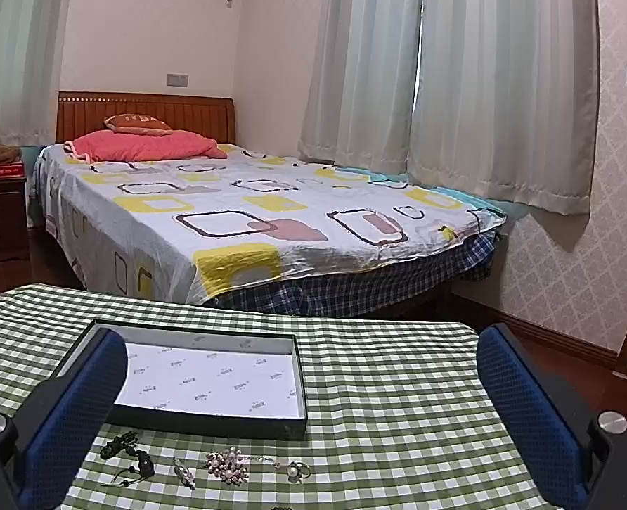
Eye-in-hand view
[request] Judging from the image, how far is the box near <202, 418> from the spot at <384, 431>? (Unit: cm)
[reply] Roughly 22.4 centimeters in a straight line.
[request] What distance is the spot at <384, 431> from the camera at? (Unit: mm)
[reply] It's 513 millimeters away.
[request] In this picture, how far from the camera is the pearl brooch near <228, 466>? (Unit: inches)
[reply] That's 16.9 inches.
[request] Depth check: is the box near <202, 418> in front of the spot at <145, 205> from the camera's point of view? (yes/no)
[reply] Yes
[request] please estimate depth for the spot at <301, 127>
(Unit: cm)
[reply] The spot at <301, 127> sits about 269.4 centimeters away.
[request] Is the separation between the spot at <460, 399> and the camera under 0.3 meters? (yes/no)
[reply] No
